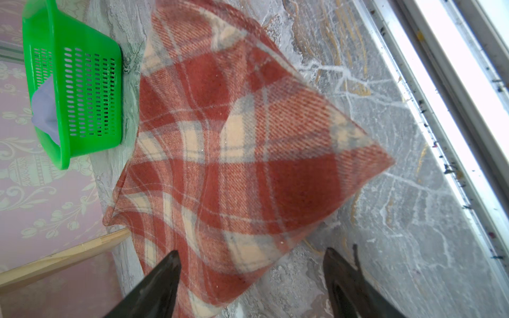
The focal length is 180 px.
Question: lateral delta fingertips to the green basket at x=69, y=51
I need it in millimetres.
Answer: About 280 mm to the left, I think.

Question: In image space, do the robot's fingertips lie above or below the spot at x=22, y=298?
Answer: In the image, the robot's fingertips are above the spot at x=22, y=298.

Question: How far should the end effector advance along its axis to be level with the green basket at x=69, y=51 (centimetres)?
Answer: Roughly 25.0 cm.

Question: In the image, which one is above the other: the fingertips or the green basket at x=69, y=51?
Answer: The green basket at x=69, y=51 appears above the fingertips in the image.

